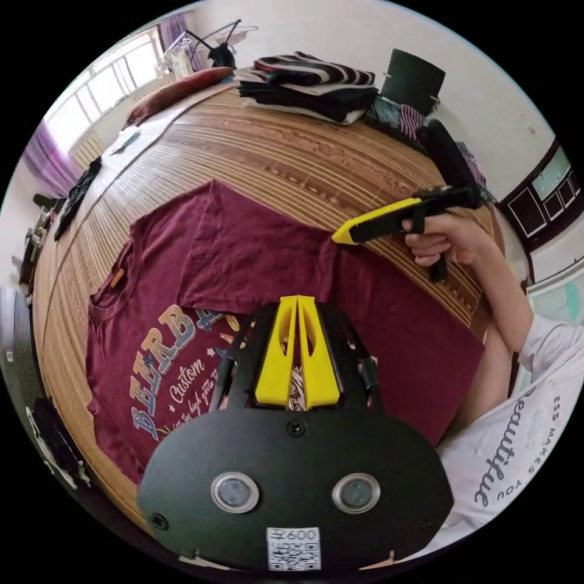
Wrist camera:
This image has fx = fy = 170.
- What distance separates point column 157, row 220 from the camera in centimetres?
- 27.6 cm
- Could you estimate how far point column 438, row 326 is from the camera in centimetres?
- 24.0 cm
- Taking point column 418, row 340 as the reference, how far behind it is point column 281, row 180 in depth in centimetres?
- 6.8 cm
